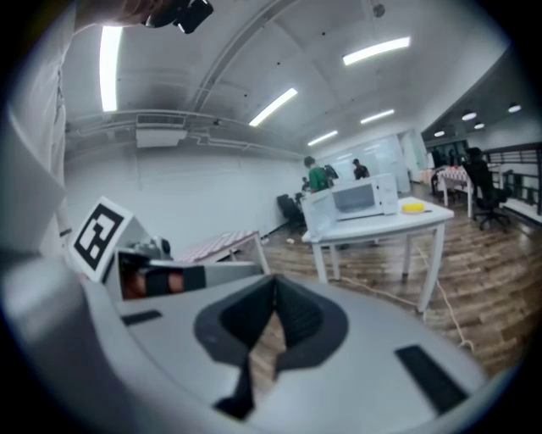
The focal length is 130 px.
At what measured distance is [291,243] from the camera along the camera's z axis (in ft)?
9.23

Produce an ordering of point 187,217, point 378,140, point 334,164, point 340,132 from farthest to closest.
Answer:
point 334,164
point 340,132
point 378,140
point 187,217

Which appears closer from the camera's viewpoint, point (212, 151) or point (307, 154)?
point (212, 151)

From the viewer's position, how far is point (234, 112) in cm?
285.8

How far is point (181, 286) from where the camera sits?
0.292 ft

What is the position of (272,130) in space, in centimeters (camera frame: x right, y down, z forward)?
(-4.6, -252.1, 349.1)

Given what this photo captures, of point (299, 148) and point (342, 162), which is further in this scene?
point (299, 148)

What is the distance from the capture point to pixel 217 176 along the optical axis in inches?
122.44

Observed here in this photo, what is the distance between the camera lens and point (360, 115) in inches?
150.86

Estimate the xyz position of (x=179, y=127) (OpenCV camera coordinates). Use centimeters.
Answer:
(-181.9, -165.7, 184.3)

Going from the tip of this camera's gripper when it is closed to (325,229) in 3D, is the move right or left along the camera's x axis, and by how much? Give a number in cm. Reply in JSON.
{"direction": "right", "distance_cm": 31.8}

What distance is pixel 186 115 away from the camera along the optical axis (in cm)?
199.7

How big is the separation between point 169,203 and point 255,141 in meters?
3.21

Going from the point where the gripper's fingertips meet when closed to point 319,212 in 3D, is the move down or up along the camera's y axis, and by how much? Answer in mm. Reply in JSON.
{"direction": "up", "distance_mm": 61}

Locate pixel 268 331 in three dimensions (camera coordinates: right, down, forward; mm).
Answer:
(-53, 1080, 931)

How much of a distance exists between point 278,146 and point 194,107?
11.414ft

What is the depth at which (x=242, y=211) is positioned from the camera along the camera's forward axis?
3494 mm

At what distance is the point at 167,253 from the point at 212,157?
143.99 inches

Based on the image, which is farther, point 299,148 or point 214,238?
point 299,148

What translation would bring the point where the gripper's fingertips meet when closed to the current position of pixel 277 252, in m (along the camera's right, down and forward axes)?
(0.082, 0.749, 2.486)

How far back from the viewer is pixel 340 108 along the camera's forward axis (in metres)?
3.69

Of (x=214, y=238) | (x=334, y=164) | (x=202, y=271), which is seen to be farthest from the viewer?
(x=334, y=164)

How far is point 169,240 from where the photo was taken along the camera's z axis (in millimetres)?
2157

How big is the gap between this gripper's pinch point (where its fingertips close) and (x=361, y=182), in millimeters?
884

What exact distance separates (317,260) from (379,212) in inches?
20.57

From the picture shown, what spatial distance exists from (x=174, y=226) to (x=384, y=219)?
3.19m

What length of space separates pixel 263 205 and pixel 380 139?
531.5 centimetres
